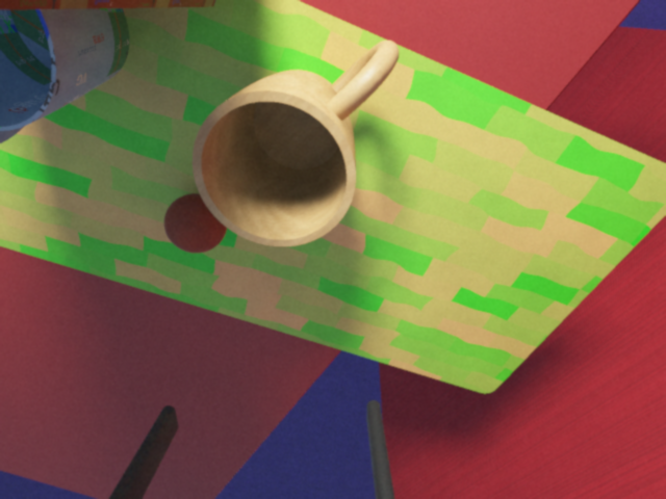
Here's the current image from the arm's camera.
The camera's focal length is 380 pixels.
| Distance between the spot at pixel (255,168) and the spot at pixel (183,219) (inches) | 2.2 |
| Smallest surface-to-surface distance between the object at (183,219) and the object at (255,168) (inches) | 1.5 |
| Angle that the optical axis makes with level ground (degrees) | 57 |
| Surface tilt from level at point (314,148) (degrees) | 0 |
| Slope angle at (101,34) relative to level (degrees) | 84 |
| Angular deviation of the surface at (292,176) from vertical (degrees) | 5 |
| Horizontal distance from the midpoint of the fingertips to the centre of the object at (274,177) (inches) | 3.2 |
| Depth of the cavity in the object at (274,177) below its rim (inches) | 3.3 |
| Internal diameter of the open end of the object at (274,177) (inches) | 2.5 |
